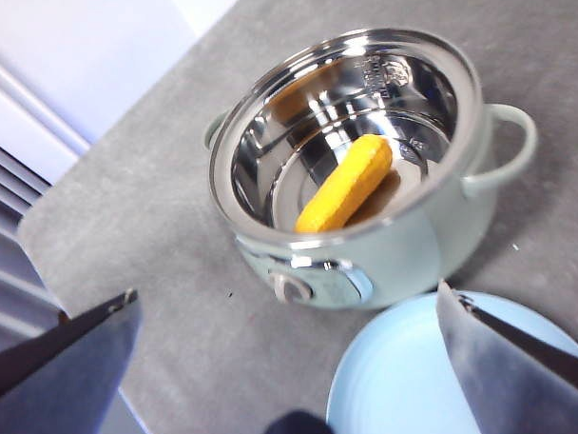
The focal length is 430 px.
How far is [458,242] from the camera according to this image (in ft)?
1.114

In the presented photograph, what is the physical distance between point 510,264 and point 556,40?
29.4 centimetres

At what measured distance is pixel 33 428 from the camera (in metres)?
0.082

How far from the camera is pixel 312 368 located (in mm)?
397

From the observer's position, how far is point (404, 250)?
31.4 centimetres

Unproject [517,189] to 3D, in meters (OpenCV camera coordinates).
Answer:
(0.220, -0.026, 0.412)

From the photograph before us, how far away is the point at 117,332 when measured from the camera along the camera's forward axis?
0.110 metres

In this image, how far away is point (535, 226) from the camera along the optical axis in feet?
1.266

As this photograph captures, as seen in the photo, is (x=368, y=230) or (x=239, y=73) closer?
(x=368, y=230)

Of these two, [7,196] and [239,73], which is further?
[7,196]

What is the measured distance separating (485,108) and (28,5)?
1223mm

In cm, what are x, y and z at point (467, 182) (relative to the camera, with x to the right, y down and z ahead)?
(12.5, -2.4, 30.0)

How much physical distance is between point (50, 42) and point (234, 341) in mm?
1115

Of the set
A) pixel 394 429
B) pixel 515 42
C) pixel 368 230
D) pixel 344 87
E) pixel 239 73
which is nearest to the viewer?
pixel 368 230

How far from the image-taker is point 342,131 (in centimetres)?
46.6

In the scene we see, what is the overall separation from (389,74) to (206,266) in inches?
11.73

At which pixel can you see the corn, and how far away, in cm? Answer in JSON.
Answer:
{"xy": [344, 182], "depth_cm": 39.1}

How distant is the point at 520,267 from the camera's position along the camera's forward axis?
14.57 inches
